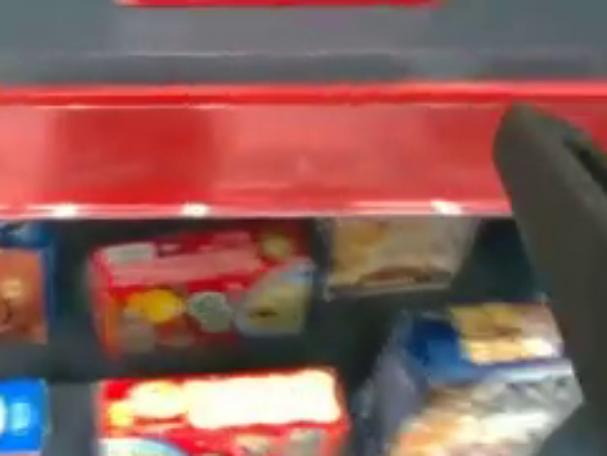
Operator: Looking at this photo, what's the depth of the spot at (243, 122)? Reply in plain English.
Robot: Relative to the camera, the spot at (243, 122) sits at a depth of 23.0 centimeters.
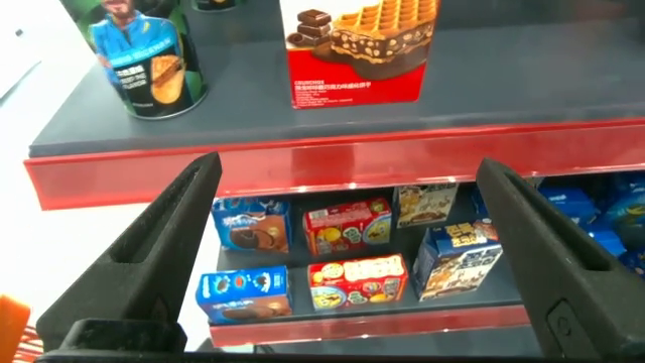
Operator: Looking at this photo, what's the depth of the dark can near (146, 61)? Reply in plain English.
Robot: Relative to the camera, the dark can near (146, 61) sits at a depth of 21.5 centimeters.
